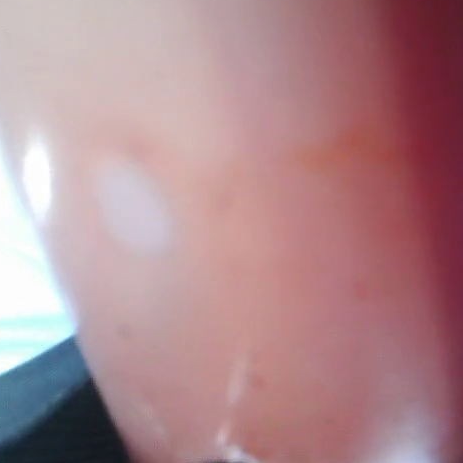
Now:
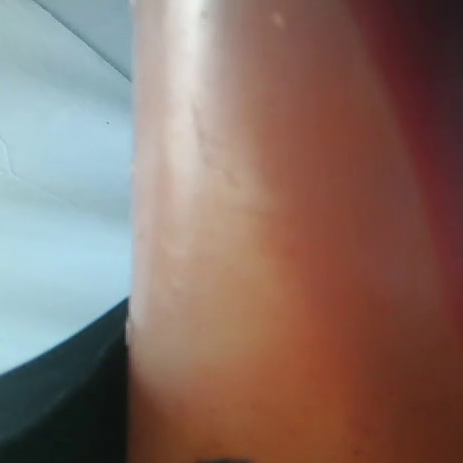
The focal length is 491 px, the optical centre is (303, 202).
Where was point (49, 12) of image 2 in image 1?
out of view
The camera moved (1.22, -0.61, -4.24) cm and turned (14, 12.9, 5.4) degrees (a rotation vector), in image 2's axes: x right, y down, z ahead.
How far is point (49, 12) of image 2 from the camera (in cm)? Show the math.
Match in image 1: out of view, so can't triangulate
Estimated depth ≈ 68.4 cm
